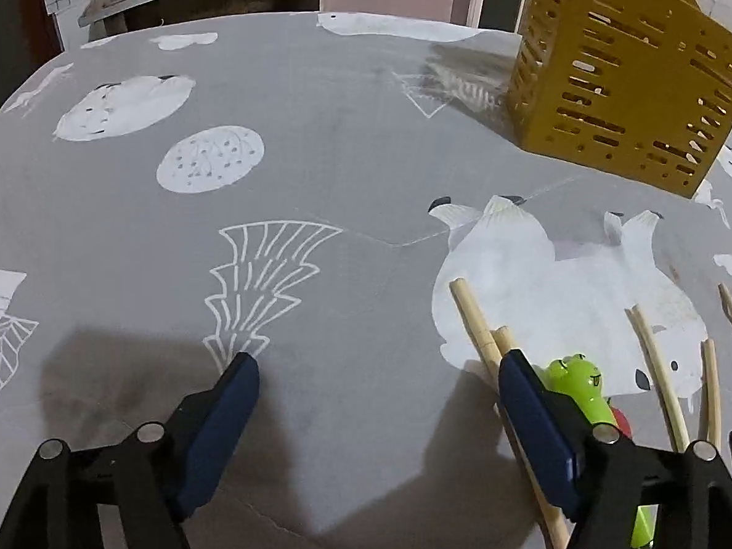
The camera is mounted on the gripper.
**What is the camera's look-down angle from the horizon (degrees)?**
54 degrees

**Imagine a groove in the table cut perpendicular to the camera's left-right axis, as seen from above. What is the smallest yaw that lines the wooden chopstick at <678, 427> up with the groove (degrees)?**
12 degrees

